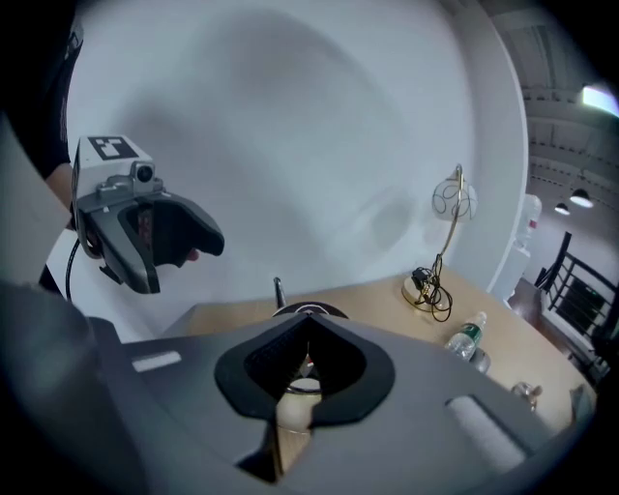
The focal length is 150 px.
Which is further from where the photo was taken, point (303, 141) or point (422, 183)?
point (422, 183)

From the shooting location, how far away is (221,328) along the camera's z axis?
0.288 m

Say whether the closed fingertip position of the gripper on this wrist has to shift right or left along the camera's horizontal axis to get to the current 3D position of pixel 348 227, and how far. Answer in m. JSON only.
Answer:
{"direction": "right", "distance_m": 0.108}

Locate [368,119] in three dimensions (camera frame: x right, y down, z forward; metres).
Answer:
(0.143, -0.304, 0.278)

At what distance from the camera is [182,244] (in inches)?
5.03

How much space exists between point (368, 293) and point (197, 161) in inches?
21.58

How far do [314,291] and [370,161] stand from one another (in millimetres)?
388

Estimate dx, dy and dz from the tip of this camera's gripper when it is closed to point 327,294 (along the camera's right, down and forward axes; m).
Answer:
(0.057, 0.095, 0.307)

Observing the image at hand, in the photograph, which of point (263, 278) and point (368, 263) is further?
point (368, 263)

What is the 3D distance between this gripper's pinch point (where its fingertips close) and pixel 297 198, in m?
0.260

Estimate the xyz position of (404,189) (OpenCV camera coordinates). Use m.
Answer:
(0.282, -0.164, 0.378)

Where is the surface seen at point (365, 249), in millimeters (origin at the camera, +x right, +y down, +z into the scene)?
(163, 18, 421)

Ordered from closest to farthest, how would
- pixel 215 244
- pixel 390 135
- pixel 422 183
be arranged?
pixel 215 244 < pixel 390 135 < pixel 422 183

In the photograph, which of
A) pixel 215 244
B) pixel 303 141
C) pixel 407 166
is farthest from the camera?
pixel 407 166

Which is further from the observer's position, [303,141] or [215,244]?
[303,141]

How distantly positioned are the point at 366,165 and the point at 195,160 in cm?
38.2

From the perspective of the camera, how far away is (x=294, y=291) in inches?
15.97

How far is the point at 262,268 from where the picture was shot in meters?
0.355

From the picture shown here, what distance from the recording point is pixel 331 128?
271mm

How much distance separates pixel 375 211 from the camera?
37.9 cm

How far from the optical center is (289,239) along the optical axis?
1.136 feet

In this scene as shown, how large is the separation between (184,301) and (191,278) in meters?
0.090

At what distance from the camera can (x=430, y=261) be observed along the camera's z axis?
1.851 ft

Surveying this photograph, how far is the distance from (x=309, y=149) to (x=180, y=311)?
56.8 cm

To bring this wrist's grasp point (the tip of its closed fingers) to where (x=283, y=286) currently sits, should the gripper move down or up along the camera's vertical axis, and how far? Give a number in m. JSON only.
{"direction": "down", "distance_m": 0.065}

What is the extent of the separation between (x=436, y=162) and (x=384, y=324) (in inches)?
21.57

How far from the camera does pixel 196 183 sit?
24.3cm
